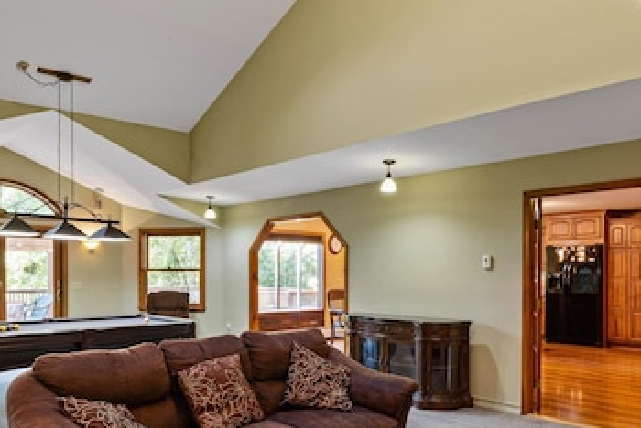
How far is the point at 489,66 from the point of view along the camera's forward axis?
13.3 feet

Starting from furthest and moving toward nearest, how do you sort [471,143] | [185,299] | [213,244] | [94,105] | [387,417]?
[213,244], [185,299], [94,105], [471,143], [387,417]

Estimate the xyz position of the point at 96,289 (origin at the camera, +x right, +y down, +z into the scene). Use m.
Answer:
(-3.65, 1.23, 8.34)

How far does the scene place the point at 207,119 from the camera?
6.60 m

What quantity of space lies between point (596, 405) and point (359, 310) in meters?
2.61

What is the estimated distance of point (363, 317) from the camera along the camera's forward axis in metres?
5.87

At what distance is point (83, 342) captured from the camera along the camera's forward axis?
4.82 metres

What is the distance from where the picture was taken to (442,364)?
17.9ft

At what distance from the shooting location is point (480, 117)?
4.19m

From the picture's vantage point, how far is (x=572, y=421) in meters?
5.02

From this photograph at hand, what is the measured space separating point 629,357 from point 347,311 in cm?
486

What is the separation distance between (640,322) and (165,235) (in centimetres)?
799

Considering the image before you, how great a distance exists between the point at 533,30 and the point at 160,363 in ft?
10.4

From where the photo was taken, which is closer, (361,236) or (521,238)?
(521,238)

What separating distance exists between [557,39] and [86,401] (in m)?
3.50

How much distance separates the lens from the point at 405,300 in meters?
6.26

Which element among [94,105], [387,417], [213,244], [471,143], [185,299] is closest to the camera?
[387,417]

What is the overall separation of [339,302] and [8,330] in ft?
25.4

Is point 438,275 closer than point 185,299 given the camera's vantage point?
Yes

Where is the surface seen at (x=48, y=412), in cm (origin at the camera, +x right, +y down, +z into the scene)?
(-125, 91, 228)

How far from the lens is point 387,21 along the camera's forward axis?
469cm

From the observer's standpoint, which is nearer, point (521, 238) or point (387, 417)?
point (387, 417)

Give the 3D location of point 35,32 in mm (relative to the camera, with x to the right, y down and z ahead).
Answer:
(-2471, -1564, 4616)
